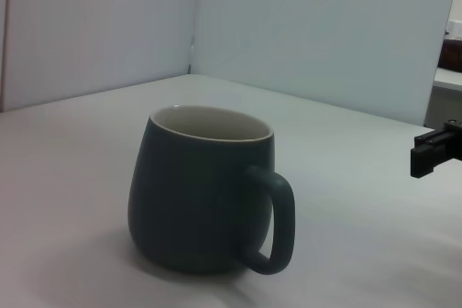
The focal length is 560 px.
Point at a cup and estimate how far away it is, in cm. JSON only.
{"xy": [207, 186], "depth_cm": 32.8}
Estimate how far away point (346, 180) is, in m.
0.560
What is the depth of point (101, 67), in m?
0.737
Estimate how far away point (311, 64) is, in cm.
93.7
